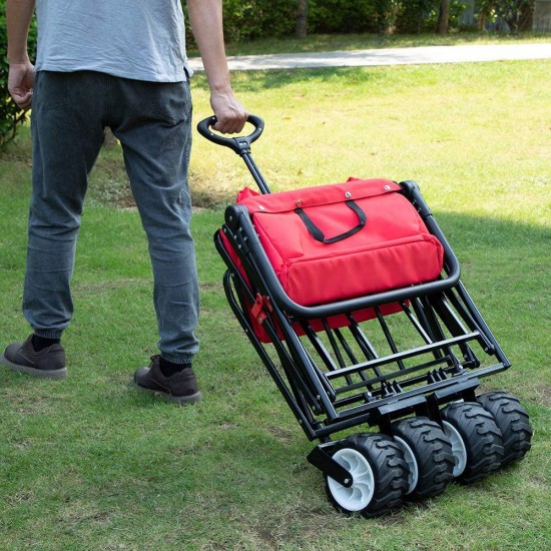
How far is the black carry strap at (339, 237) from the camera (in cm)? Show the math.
Edge pixels: (305, 226), (367, 218)
Physical size ≈ 19.4 cm
Size in the image = √((367 − 305)² + (226 − 218)²) = 63 px
Focal length ≈ 970 px
Distance = focal length × physical size ÷ size in the image = 970 × 19.4 ÷ 63 = 298.7 cm
